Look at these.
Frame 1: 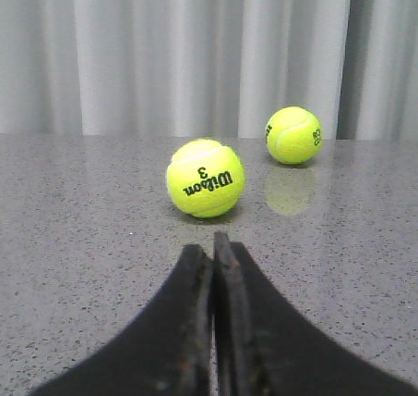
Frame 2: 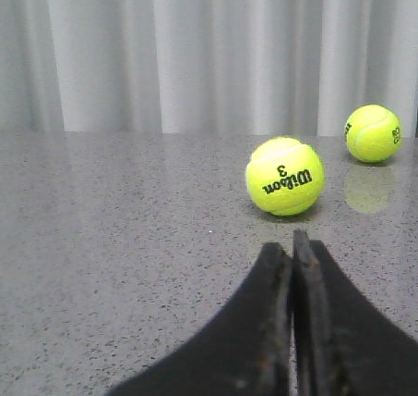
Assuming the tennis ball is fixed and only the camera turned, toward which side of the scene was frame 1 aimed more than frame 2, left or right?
right
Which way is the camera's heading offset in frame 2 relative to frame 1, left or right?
left
